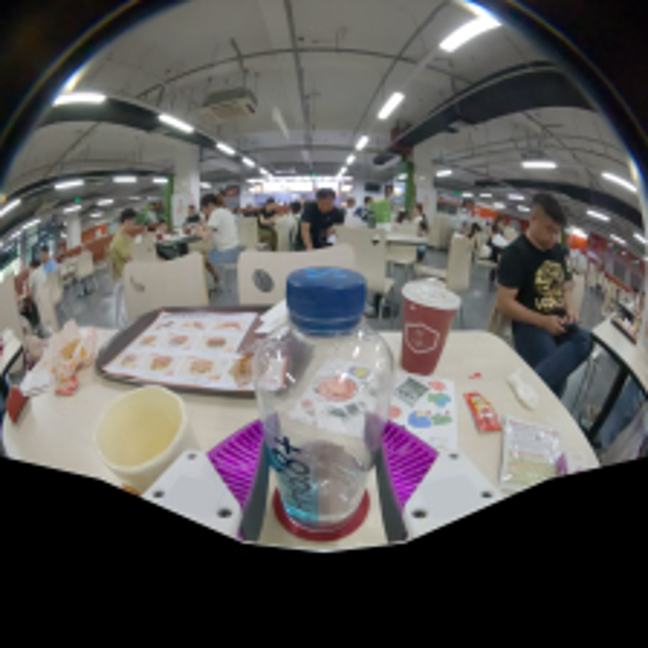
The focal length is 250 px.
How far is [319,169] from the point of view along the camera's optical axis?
22.015 feet

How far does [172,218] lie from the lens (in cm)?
573.0

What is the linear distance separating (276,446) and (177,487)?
47 millimetres

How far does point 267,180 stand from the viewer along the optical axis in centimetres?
675.7

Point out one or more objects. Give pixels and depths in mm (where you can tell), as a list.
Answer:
- tray (183, 351): 401 mm
- yellowish cup (137, 432): 166 mm
- red paper cup (429, 319): 320 mm
- clear water bottle (322, 391)

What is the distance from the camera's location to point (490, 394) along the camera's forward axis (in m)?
0.317

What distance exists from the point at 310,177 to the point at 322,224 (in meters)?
5.572

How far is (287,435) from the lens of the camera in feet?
0.297

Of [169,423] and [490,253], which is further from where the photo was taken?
[490,253]

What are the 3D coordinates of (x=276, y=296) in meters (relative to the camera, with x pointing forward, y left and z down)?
(0.684, 0.135, -0.072)

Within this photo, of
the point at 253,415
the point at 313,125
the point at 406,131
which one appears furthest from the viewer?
the point at 313,125

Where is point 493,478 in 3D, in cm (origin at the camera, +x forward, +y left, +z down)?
(18.8, -18.5, 17.3)

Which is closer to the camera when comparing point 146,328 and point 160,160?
point 146,328

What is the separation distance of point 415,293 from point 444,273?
84.51 inches

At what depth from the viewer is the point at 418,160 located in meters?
5.394

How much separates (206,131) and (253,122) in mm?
1221

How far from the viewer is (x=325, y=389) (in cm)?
8.4

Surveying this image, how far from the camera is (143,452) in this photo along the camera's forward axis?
0.543ft
